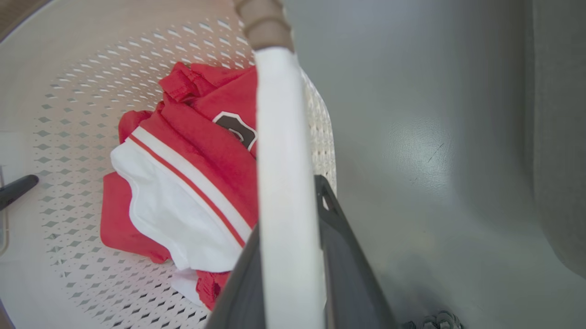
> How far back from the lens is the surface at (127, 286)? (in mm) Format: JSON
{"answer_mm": 203}
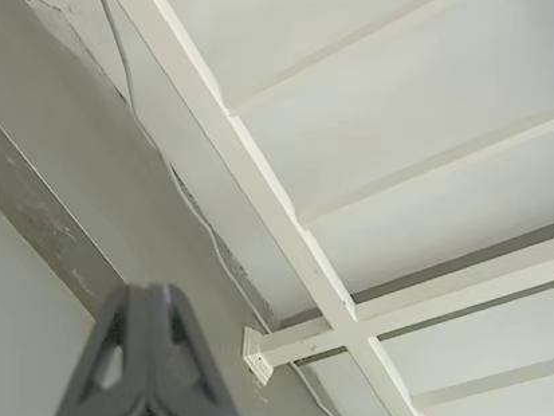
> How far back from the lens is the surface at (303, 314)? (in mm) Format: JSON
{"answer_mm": 1204}
